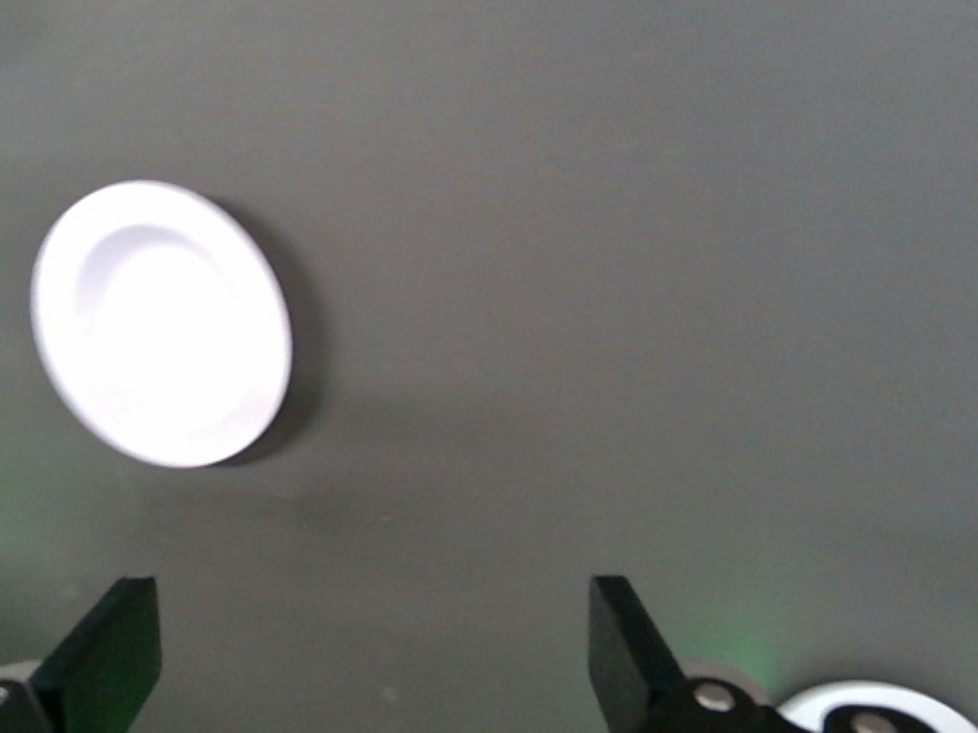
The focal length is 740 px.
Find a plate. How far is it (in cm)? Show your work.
Position in the image: (160, 316)
Endpoints: (94, 192), (227, 457)
Size in pixels = √((227 − 94)² + (457 − 192)²) = 297 px
Real size ≈ 21.7 cm
Depth = focal length × real size ÷ size in pixels = 740 × 21.7 ÷ 297 = 54.1 cm
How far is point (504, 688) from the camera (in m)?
0.580
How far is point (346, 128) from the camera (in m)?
0.496
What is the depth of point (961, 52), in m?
0.387
